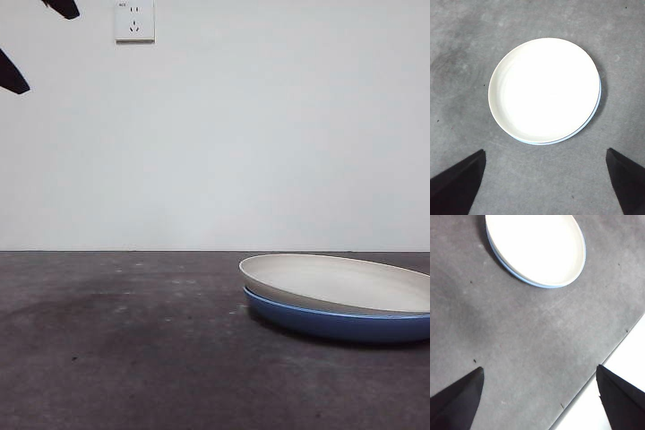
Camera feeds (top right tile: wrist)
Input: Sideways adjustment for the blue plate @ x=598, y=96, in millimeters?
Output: Right by 87 mm
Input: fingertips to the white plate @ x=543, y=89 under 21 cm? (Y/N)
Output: N
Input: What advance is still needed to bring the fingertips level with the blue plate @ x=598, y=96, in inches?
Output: Around 8.5 in
